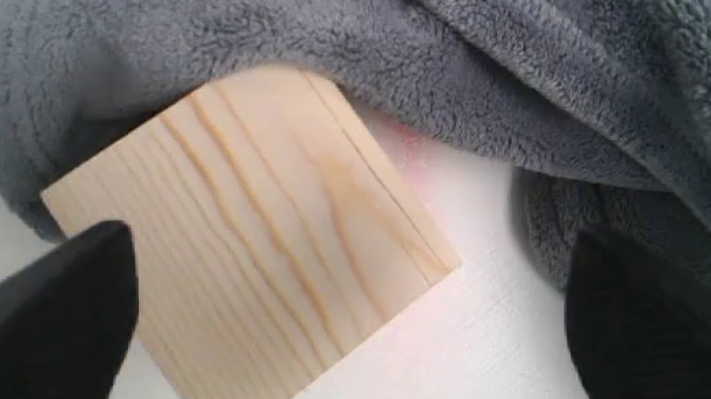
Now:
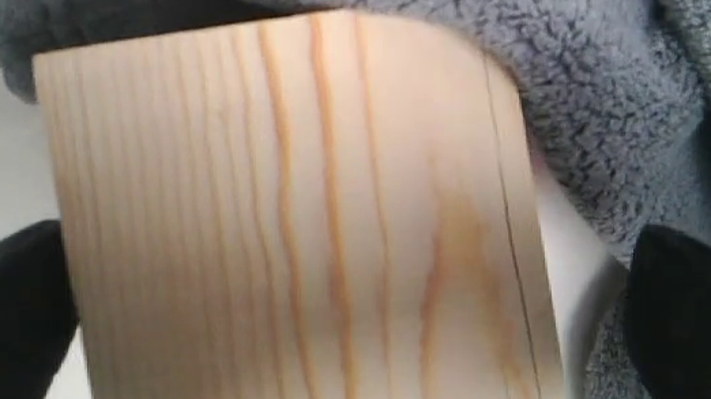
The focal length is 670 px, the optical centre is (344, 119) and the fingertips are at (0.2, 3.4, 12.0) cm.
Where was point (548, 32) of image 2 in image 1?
[318, 41]
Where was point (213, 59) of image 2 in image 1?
[142, 148]
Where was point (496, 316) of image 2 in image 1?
[381, 214]
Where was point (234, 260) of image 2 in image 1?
[209, 258]
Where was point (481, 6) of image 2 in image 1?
[273, 45]
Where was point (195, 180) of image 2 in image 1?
[166, 226]
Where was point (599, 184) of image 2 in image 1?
[416, 112]
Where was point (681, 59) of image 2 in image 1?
[428, 16]
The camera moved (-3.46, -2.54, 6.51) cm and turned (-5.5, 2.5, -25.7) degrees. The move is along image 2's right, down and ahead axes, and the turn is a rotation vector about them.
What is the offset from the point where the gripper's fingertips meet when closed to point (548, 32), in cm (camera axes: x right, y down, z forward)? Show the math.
Same point in image 1: (318, 41)
Lens distortion: small
With the camera's turn undone = (318, 41) rotated by (5.5, -2.5, 25.7) degrees = (340, -33)
Disparity in x = 340 − 548 = -208 px
Pixels from centre = 340 − 344 = -4 px
Depth = (focal length × move right − pixels from centre × move ahead) / disparity = (670 × (-3.46) − (-4) × 6.51) / (-208) = (-2318.2 − (-26.04)) / (-208) = -2292.16 / (-208) = 11.0 cm
Right of the camera = (x − centre x) × depth / focal length = (548 − 344) × 11.0 / 670 = 3.3 cm
Down from the camera = (y − centre y) × depth / focal length = (32 − 119) × 11.0 / 670 = -1.4 cm
From the fingertips = (right, down, depth) − fingertips = (3.3, -1.4, 11.0) − (0.2, 3.4, 12.0) = (3.1, -4.8, -1.0) cm
Would the fingertips close on that exact spot? no
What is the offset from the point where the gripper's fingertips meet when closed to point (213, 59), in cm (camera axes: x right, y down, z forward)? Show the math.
Same point in image 1: (142, 148)
Lens distortion: small
With the camera's turn undone = (142, 148) rotated by (5.5, -2.5, 25.7) degrees = (131, -13)
Disparity in x = 131 − 213 = -82 px
Pixels from centre = 131 − 344 = -213 px
Depth = (focal length × move right − pixels from centre × move ahead) / disparity = (670 × (-3.46) − (-213) × 6.51) / (-82) = (-2318.2 − (-1386.63)) / (-82) = -931.57 / (-82) = 11.4 cm
Right of the camera = (x − centre x) × depth / focal length = (213 − 344) × 11.4 / 670 = -2.2 cm
Down from the camera = (y − centre y) × depth / focal length = (59 − 119) × 11.4 / 670 = -1.0 cm
From the fingertips = (right, down, depth) − fingertips = (-2.2, -1.0, 11.4) − (0.2, 3.4, 12.0) = (-2.4, -4.4, -0.6) cm
Would the fingertips close on that exact spot? no
